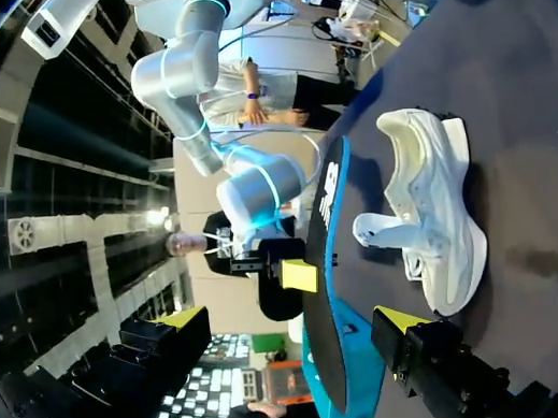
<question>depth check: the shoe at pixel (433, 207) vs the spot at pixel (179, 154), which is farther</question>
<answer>the spot at pixel (179, 154)</answer>
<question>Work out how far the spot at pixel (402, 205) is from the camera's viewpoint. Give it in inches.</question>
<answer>It's roughly 10.6 in from the lens.</answer>
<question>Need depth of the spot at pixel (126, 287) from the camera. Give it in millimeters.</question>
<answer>The depth is 4779 mm.</answer>
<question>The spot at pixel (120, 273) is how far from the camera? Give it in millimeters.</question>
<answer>Depth: 4655 mm.</answer>
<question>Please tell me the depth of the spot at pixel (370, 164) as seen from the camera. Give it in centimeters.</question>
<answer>About 53.9 cm from the camera.</answer>
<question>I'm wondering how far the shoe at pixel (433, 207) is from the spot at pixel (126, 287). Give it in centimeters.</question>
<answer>About 655.7 cm apart.</answer>
